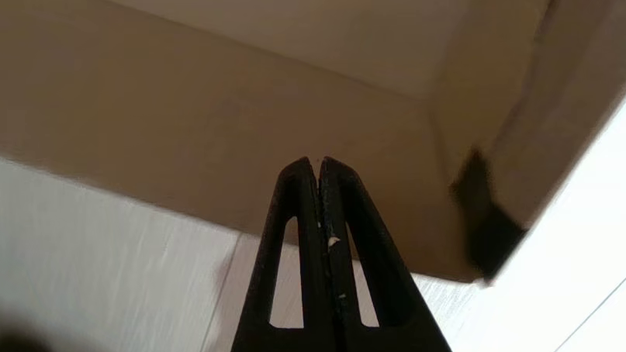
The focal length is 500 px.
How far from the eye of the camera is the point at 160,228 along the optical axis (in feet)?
0.954

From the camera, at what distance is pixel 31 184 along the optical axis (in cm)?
28.5

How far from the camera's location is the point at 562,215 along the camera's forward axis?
252mm

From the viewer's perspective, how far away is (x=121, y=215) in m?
0.289
